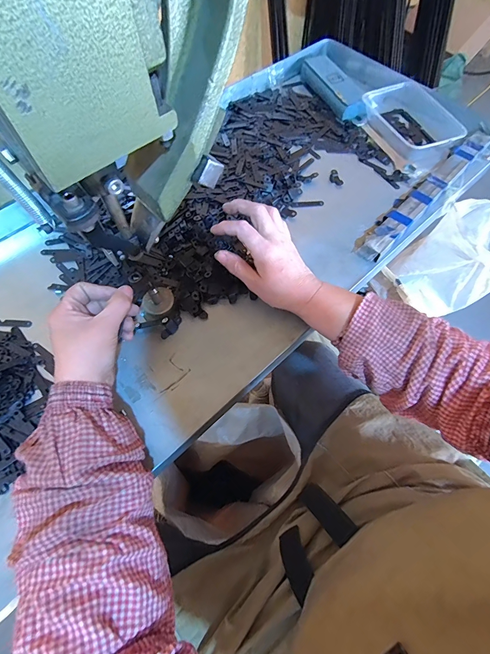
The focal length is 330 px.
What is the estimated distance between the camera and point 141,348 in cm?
39.9

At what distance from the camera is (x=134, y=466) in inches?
11.98

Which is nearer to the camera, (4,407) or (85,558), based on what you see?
(85,558)

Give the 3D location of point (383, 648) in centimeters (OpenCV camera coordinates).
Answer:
(8.8, 20.5, 20.9)

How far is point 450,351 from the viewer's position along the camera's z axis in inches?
13.15

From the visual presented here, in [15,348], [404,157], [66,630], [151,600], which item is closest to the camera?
[66,630]

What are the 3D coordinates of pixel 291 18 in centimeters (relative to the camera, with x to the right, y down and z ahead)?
(19.8, -133.3, 142.0)

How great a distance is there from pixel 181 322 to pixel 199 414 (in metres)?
0.12

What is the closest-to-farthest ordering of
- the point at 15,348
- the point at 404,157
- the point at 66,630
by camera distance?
the point at 66,630 < the point at 15,348 < the point at 404,157

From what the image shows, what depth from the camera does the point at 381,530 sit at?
0.29 meters

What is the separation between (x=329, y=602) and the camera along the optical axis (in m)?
0.25

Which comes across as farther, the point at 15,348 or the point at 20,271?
the point at 20,271

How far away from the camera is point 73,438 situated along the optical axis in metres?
0.27

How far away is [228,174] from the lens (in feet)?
1.64

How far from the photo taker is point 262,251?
370 millimetres

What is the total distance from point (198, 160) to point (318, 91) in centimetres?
51.2

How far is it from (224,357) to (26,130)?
11.16 inches

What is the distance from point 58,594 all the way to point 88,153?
11.77 inches

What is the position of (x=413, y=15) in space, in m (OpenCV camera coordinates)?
(0.730, -1.347, 1.422)

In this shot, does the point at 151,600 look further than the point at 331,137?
No

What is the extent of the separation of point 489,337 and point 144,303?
176.9cm

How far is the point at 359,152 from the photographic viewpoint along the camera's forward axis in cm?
55.5
